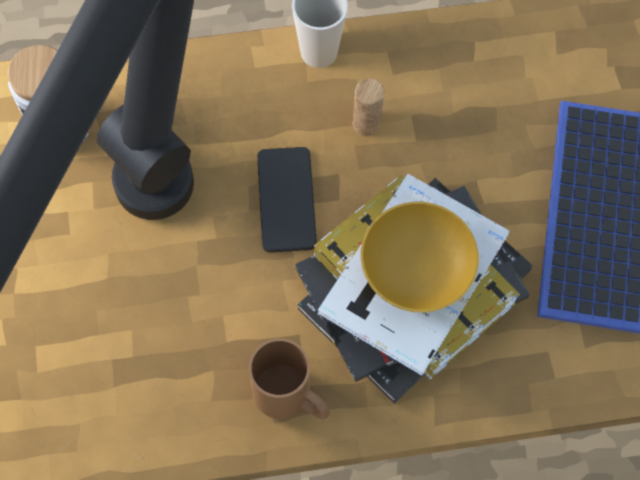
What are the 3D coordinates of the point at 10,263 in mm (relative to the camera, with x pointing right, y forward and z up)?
(-287, 1095, -22)

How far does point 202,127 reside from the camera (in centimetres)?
155.4

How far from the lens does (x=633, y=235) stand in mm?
1487

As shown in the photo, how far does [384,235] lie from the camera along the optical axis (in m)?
1.400

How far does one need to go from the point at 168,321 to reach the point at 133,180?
0.183m

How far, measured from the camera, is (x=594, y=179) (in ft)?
4.964

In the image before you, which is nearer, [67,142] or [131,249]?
[67,142]

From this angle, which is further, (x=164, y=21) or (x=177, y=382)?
(x=177, y=382)

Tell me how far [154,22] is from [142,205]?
0.331 m

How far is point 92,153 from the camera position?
1539mm

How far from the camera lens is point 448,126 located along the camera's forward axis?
155.8 centimetres

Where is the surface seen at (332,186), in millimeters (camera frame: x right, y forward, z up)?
(16, 1524, 69)

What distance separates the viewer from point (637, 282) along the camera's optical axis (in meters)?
1.461

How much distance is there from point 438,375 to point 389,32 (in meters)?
0.484

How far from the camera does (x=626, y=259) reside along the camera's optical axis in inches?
57.97

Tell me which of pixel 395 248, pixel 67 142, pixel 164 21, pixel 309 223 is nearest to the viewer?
pixel 67 142

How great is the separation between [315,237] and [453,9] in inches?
15.39

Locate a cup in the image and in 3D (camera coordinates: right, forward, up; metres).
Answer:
(319,39), at (-0.001, 1.507, 0.256)

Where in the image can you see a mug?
(283, 377)
